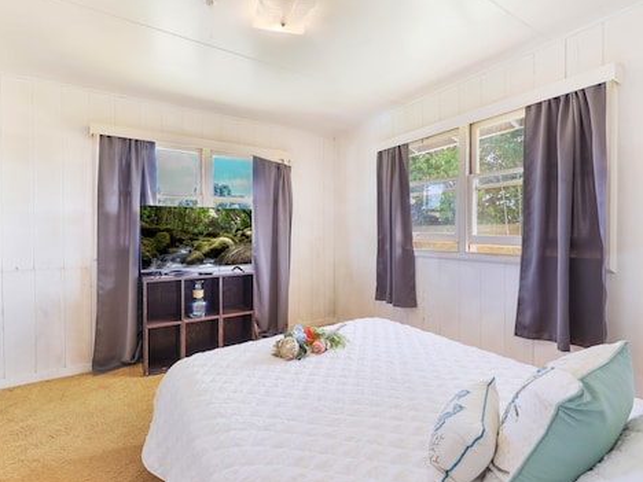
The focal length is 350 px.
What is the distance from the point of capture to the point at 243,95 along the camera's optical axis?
10.5 ft

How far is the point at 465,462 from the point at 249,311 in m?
2.96

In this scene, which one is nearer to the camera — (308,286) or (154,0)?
(154,0)

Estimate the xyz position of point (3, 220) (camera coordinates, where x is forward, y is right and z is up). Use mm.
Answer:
(2825, -2537, 164)

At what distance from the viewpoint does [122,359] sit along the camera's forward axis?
3.15m

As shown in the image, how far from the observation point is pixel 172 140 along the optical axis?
11.0 ft

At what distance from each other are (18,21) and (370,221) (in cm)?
313

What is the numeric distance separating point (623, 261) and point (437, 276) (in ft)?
4.28

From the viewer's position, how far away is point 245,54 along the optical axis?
8.14 feet

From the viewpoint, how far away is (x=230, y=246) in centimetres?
358

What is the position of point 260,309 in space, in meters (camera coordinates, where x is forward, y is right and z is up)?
(3.79, -0.66, -0.74)

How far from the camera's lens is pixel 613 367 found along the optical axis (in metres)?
0.88

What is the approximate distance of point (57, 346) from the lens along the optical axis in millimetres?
3012

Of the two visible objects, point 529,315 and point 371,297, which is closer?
point 529,315

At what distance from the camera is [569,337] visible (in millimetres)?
2135

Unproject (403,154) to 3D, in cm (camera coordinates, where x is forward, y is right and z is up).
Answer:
(336, 78, 83)

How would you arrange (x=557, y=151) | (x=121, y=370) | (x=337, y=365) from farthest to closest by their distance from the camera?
(x=121, y=370), (x=557, y=151), (x=337, y=365)

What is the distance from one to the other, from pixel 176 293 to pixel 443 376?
2676mm

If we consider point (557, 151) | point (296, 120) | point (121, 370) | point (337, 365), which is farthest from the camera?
point (296, 120)

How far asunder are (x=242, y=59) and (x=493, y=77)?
6.13ft

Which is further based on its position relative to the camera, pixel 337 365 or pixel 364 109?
pixel 364 109

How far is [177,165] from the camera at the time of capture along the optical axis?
3435mm

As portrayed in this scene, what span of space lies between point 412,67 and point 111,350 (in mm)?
3446
